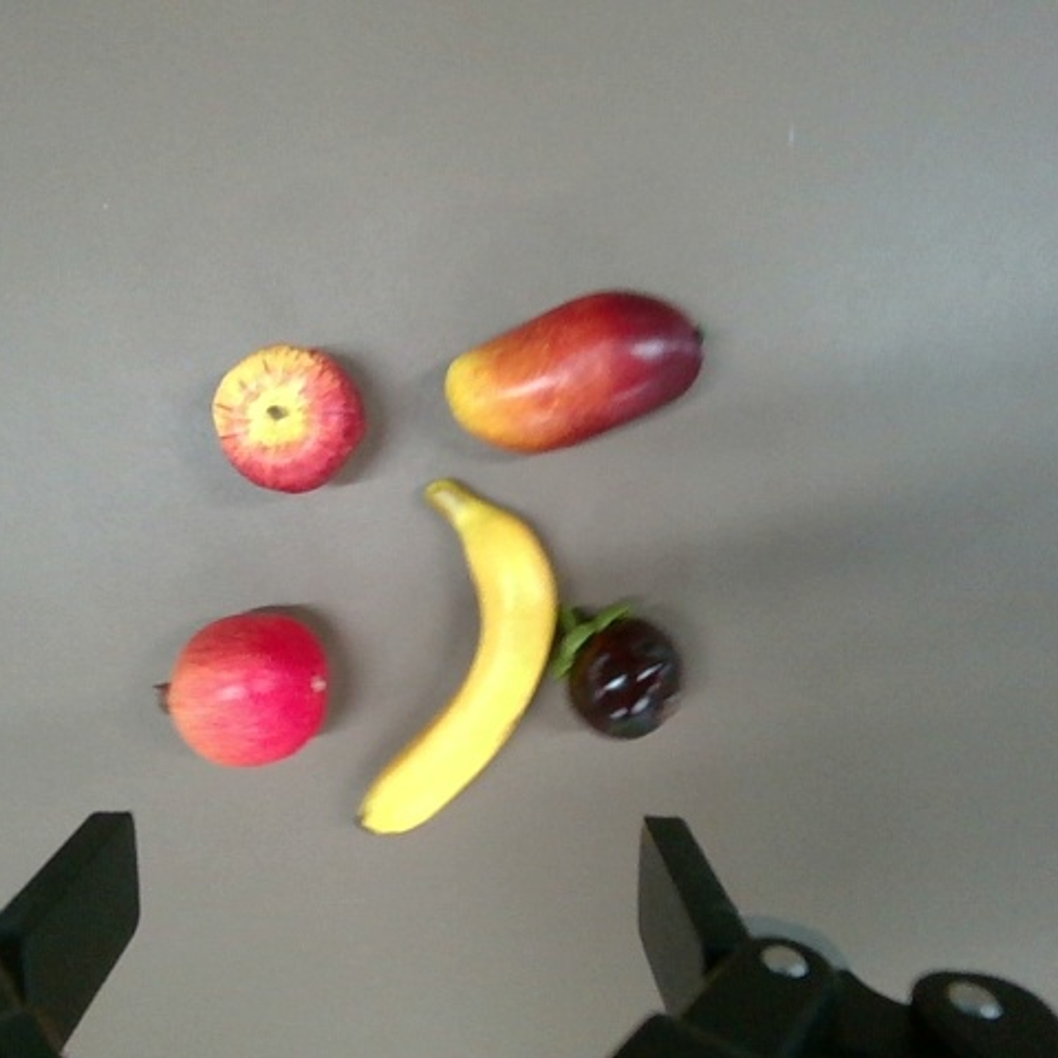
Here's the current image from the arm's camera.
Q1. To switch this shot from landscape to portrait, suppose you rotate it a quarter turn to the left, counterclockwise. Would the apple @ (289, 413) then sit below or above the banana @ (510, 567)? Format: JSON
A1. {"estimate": "below"}

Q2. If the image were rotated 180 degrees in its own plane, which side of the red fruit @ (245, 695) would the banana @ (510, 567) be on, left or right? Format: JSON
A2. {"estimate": "left"}

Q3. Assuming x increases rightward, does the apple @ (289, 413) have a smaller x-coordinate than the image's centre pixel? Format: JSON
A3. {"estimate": "yes"}

